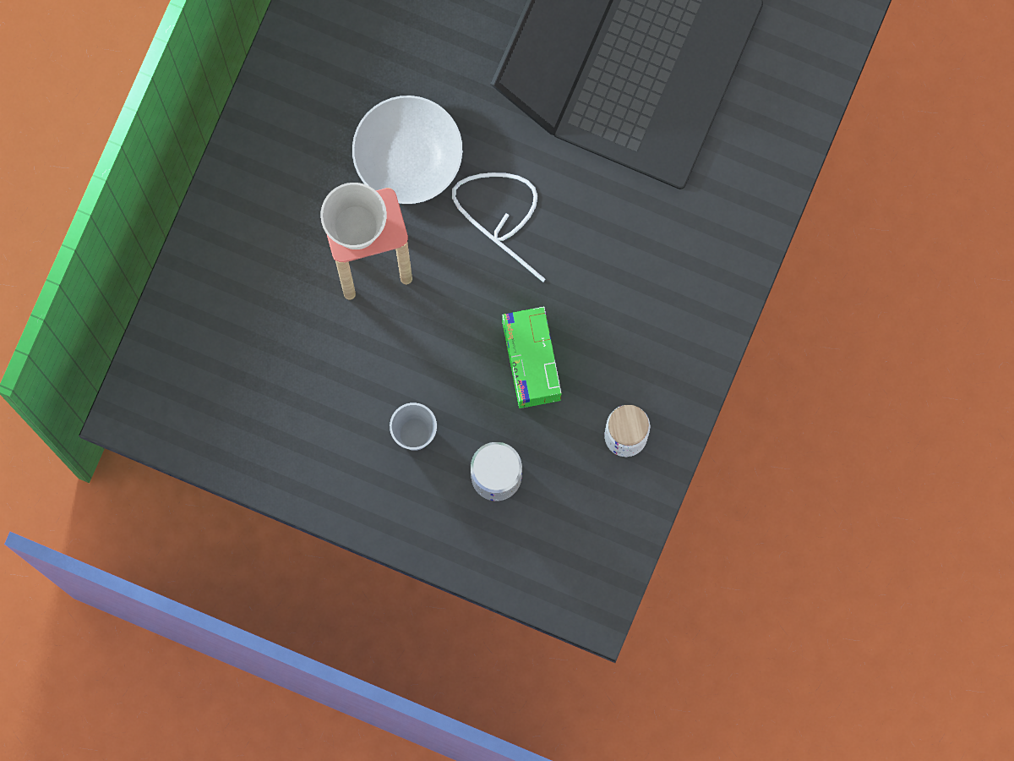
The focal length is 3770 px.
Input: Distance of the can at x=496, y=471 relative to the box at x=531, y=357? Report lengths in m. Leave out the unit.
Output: 0.18
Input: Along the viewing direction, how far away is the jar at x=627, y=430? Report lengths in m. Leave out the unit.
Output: 5.42
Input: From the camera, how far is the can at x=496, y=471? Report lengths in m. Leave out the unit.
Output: 5.43
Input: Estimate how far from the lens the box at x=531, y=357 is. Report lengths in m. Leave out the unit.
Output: 5.48
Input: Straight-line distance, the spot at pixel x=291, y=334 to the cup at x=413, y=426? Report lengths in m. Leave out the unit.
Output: 0.23
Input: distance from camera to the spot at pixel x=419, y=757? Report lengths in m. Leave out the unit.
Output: 6.20
